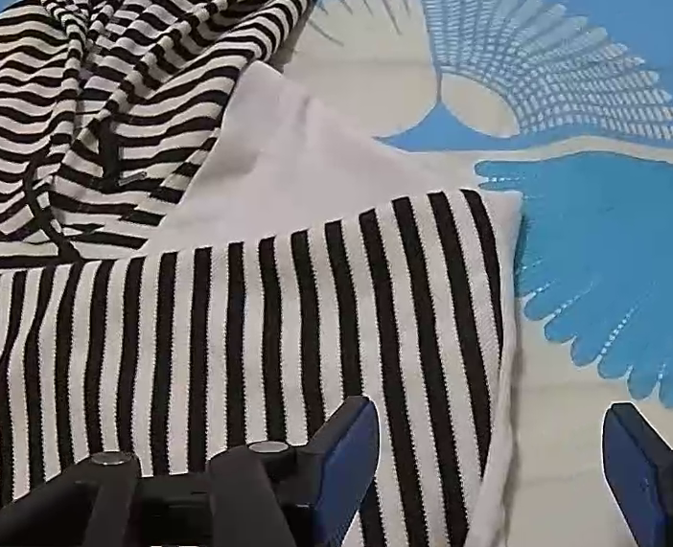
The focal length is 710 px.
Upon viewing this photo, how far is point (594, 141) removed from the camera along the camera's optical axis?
0.365 m

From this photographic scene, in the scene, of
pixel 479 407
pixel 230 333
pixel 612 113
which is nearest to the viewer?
pixel 479 407

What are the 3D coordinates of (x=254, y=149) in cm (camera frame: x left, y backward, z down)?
(4.4, -37.2, -6.4)

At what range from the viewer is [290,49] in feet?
1.433

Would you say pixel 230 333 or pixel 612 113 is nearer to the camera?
pixel 230 333

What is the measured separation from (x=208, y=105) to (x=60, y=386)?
0.540 feet

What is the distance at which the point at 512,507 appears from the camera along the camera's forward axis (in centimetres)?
26.6

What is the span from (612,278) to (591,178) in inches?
2.46

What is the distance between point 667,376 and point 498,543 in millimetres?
105

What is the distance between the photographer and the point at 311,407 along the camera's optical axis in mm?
286

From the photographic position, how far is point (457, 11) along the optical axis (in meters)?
0.442

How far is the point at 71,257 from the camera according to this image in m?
0.346

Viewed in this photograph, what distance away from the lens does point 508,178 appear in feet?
1.177

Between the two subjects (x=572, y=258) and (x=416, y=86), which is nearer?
(x=572, y=258)

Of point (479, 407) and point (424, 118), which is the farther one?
point (424, 118)

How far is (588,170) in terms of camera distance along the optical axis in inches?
13.97

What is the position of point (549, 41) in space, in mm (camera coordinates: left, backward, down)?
(-129, -415, -145)

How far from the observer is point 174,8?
0.449 metres

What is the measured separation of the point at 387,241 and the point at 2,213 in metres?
0.220

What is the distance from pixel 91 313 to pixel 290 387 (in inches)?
3.85

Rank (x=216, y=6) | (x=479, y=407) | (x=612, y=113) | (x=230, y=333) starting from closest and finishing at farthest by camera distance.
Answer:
1. (x=479, y=407)
2. (x=230, y=333)
3. (x=612, y=113)
4. (x=216, y=6)

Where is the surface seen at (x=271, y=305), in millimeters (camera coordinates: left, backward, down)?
(28, -312, 14)

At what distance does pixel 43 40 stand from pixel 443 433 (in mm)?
383
